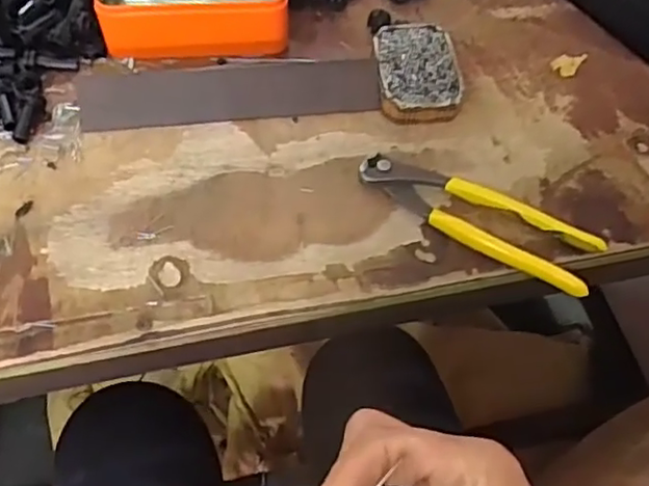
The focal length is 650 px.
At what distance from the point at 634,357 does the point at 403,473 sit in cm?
83.2

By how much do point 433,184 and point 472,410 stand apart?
722 mm

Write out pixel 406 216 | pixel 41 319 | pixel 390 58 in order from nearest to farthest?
pixel 41 319 < pixel 406 216 < pixel 390 58

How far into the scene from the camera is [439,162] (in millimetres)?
468

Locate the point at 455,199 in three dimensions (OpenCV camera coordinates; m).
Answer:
(0.090, -0.030, 0.450)

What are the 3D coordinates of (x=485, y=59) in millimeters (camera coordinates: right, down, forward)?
(128, -147, 522)

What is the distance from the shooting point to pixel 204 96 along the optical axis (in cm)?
47.8

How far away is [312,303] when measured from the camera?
41.0 centimetres

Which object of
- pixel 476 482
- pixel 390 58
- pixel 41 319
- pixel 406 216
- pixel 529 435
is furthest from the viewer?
pixel 529 435

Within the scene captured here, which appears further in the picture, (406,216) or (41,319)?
(406,216)

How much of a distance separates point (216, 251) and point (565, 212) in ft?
0.777

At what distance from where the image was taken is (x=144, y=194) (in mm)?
447

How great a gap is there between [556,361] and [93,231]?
0.793 meters

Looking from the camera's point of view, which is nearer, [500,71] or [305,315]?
[305,315]

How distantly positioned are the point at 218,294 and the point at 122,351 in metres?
0.067

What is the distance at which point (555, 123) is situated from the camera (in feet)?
1.599

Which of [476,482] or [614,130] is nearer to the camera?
[476,482]

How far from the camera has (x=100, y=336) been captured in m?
0.390

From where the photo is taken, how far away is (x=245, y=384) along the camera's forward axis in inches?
41.34

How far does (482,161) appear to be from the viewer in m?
0.469

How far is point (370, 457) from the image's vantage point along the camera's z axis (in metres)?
0.228

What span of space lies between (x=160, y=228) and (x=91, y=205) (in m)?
0.051

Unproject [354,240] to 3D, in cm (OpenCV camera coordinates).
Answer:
(2.0, -0.2, 43.5)
